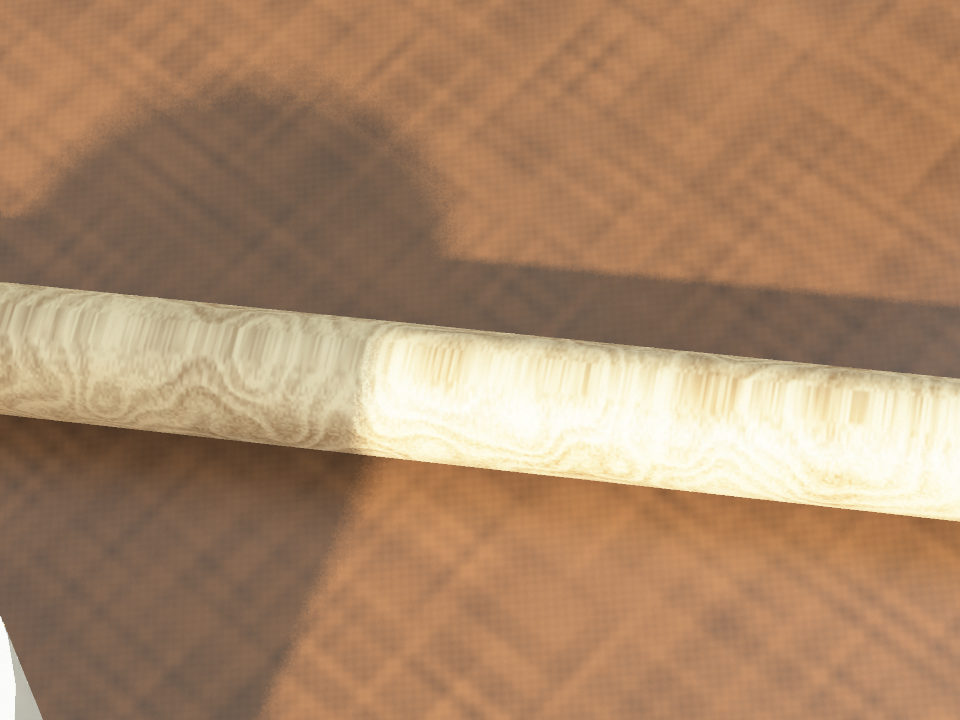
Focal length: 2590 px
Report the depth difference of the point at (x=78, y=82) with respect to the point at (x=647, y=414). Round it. About 8cm.
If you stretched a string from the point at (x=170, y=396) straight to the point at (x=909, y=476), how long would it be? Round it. Around 13cm.
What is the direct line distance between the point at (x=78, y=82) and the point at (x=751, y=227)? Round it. That's roughly 14cm.
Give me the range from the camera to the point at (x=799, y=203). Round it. 50cm, roughly.
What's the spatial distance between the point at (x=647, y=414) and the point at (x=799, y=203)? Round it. Looks like 7cm.
